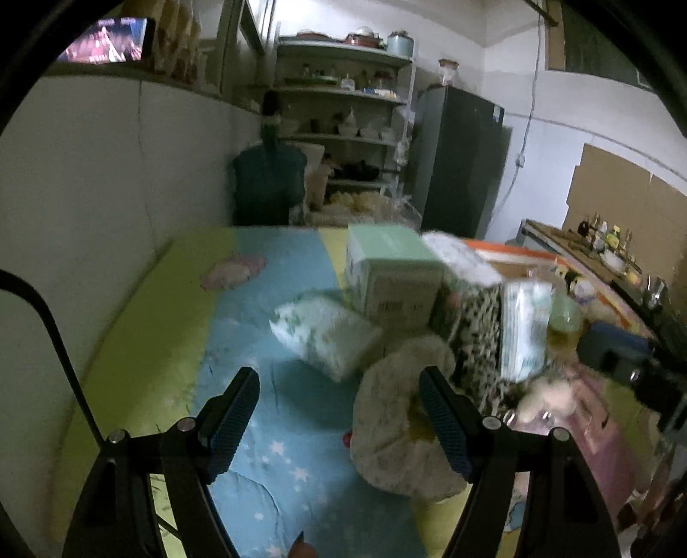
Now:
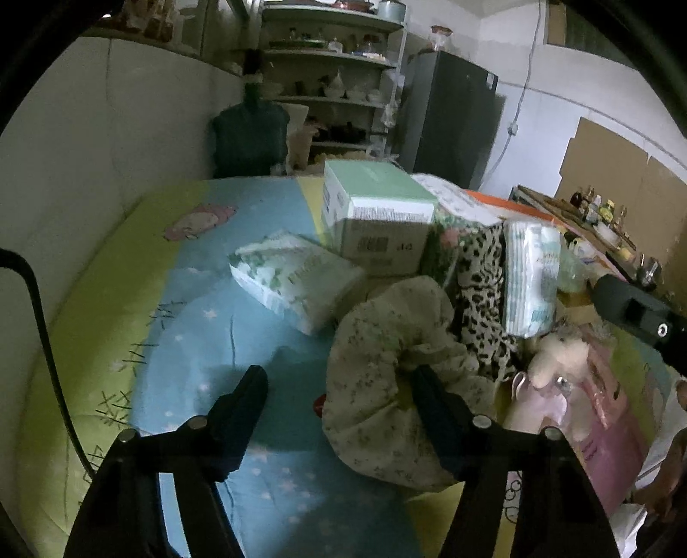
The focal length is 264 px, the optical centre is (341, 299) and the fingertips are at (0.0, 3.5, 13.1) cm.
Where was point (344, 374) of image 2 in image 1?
[367, 415]
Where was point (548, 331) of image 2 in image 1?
[539, 373]
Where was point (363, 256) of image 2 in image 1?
[382, 315]
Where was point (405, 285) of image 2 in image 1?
[416, 343]
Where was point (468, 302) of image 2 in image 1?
[467, 355]
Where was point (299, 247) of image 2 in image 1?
[329, 309]
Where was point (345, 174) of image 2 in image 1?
[366, 240]
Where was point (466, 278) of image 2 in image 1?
[467, 335]
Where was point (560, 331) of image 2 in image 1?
[551, 373]
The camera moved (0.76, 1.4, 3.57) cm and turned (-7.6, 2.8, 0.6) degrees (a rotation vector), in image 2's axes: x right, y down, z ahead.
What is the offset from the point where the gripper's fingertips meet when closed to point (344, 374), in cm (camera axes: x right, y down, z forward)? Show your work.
In image 1: (367, 415)
Lens distortion: too large to triangulate
Depth by eye: about 11.5 cm
Right of the camera = (x - centre x) * depth / focal length = (344 - 341) * 11.5 / 264 = 0.1 cm
Down from the camera = (y - centre y) * depth / focal length = (374 - 299) * 11.5 / 264 = 3.3 cm
Offset = (right, down, depth) - fingertips = (0.1, 3.3, 11.5) - (0.0, 3.5, 13.1) = (0.1, -0.2, -1.6) cm
Between the fingers? yes
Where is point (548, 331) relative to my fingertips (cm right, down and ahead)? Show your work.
In image 1: (539, 373)
Lens distortion: too large to triangulate
Depth by eye: about 14.1 cm
Right of the camera: about 14.4 cm
Down from the camera: about 2.2 cm
Offset = (right, down, depth) - fingertips = (14.4, 2.2, 14.1) - (0.0, 3.5, 13.1) = (14.4, -1.3, 1.0) cm
Between the fingers? no
